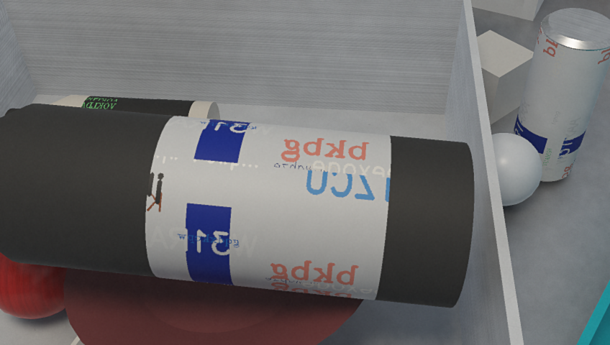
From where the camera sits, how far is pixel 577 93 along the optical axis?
0.477 m

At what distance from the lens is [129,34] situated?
58.0cm

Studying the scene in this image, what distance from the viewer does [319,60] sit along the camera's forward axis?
22.74 inches

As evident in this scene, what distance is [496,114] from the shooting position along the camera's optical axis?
59.4 cm

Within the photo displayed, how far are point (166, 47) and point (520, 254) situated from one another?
0.344 m

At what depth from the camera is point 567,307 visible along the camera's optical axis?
0.454 meters

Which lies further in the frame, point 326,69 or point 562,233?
point 326,69

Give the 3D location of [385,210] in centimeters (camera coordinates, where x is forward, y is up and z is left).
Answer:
(31.1, -1.8, -3.8)

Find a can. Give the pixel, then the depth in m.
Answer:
(563, 86), 0.475 m

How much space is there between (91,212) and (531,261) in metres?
0.319

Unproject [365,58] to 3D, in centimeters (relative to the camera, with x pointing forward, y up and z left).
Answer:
(57.2, 9.9, -5.3)

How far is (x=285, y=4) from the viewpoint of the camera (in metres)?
0.544

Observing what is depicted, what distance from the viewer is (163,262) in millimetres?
330

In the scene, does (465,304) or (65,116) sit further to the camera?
(465,304)

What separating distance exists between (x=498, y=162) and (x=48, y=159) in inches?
12.42

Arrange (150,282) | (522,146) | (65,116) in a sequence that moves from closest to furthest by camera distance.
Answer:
(65,116) < (150,282) < (522,146)

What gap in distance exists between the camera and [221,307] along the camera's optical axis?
39.2 centimetres

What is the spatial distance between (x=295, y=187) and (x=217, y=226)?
0.042m
